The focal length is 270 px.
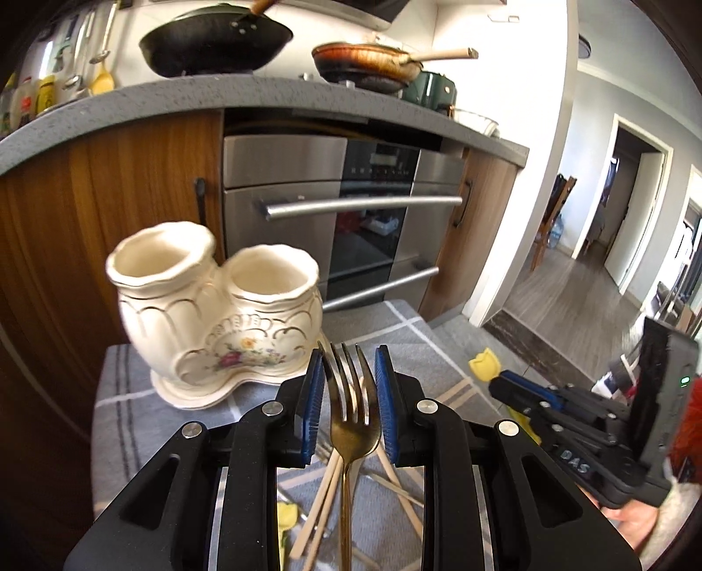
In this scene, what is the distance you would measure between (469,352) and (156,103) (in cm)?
122.6

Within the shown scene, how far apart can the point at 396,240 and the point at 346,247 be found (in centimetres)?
14.7

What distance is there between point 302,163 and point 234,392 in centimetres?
33.1

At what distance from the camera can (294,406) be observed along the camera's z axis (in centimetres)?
8.3

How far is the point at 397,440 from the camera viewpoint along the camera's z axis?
68 millimetres

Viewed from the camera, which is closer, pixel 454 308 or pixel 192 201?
pixel 192 201

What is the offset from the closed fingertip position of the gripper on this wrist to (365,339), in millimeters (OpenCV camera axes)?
(17, 26, 198)

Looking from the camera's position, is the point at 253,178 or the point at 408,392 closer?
the point at 408,392

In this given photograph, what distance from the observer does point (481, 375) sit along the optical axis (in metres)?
0.19

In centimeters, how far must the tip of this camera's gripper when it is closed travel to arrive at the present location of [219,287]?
11.4

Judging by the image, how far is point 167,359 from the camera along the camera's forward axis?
156 mm

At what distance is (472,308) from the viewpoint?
3.956ft

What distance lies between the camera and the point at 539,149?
73.7 cm

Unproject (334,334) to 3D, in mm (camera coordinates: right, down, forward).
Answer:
(-20, 54, 328)

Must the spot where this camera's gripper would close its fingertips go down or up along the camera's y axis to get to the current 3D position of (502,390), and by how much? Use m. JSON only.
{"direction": "down", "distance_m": 0.041}

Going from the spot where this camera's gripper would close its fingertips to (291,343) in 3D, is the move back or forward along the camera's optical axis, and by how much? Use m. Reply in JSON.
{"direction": "forward", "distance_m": 0.079}

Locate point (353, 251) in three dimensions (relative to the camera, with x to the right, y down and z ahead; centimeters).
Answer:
(0.4, -8.0, 56.0)

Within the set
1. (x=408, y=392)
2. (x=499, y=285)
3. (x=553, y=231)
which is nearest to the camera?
(x=408, y=392)

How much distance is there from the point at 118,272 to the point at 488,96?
4.170 feet

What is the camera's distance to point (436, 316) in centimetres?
105.0

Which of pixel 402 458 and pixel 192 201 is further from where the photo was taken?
pixel 192 201

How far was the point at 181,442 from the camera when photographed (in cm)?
5.7

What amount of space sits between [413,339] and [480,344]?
933mm

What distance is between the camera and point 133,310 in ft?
0.45

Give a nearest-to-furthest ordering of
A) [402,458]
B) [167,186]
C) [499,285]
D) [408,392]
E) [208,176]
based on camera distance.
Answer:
[402,458] → [408,392] → [167,186] → [208,176] → [499,285]

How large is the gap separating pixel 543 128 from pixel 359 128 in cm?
77.1

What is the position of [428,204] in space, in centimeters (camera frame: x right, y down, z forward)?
(16.7, -18.5, 54.7)
